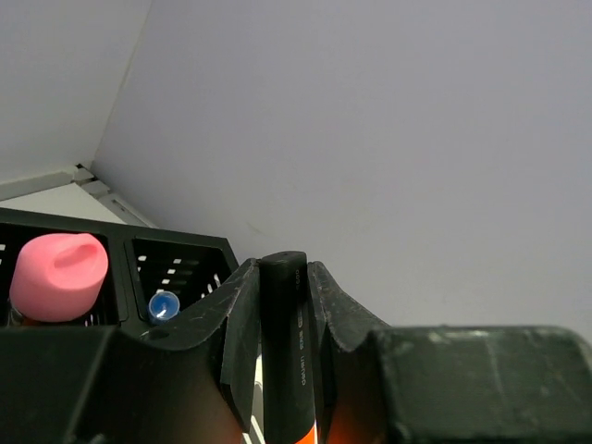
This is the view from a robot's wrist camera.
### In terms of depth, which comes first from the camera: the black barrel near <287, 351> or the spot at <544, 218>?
The black barrel near <287, 351>.

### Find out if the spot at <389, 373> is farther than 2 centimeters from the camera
Yep.

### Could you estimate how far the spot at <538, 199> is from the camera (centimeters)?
36.7 centimeters.

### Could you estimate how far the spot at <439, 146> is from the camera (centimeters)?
37.9 centimeters.

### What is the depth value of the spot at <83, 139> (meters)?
0.479 meters.

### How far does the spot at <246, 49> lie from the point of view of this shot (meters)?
0.407 meters.

